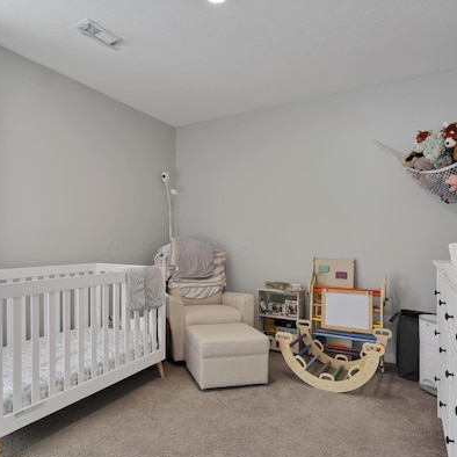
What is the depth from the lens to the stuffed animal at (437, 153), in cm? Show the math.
Edge pixels: (428, 136), (444, 167)
Actual size across the view ≈ 22.0 cm
Size in the image = √((444 − 428)² + (167 − 136)²) = 35 px
Focal length ≈ 360 px
Depth = focal length × actual size / size in the image = 360 × 22.0 / 35 = 226.3 cm
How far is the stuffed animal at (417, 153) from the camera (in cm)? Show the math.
Edge pixels: (419, 131), (419, 170)
Actual size across the view ≈ 26.7 cm
Size in the image = 170 − 131 = 39 px
Depth = focal length × actual size / size in the image = 360 × 26.7 / 39 = 246.5 cm
